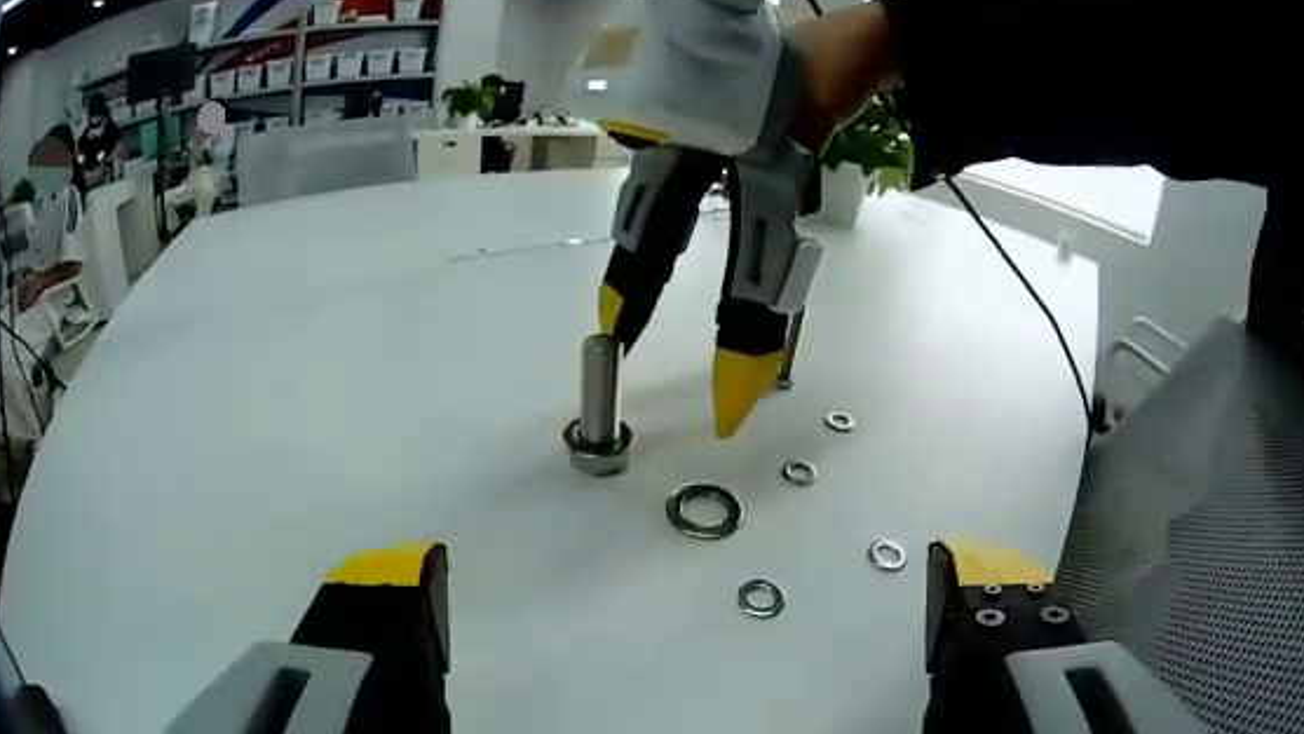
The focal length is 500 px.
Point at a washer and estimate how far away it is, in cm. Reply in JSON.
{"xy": [695, 488], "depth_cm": 23.9}
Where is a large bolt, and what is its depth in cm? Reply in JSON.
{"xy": [594, 439], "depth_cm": 23.9}
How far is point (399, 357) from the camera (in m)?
0.32
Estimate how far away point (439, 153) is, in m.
2.76
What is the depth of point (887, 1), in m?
0.18
